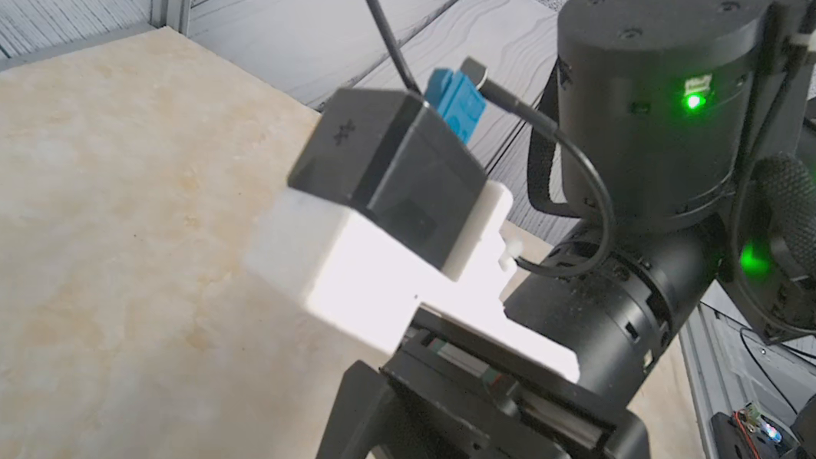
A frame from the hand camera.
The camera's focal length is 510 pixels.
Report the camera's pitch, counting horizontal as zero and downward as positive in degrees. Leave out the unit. 33
